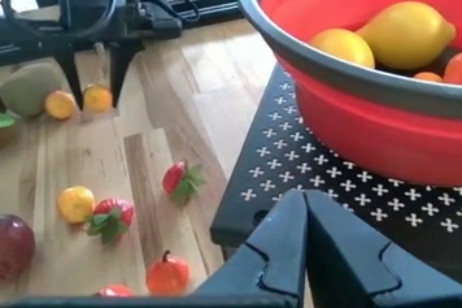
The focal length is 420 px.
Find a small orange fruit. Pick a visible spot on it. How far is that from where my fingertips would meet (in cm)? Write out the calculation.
Where the fingertips would meet: at (310, 204), depth ~ 10.9 cm
Small orange fruit: at (74, 203), depth ~ 36.0 cm
Forward = object depth - fingertip depth = 36.0 - 10.9 = 25.1 cm
Right of the fingertips ~ -17.8 cm
Down from the fingertips ~ 4.3 cm
Straight-line distance = sqrt(forward**2 + right**2 + down**2) = sqrt(25.1**2 + (-17.8)**2 + 4.3**2) = 31.1 cm
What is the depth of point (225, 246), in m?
0.209
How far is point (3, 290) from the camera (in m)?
0.323
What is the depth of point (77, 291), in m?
0.320
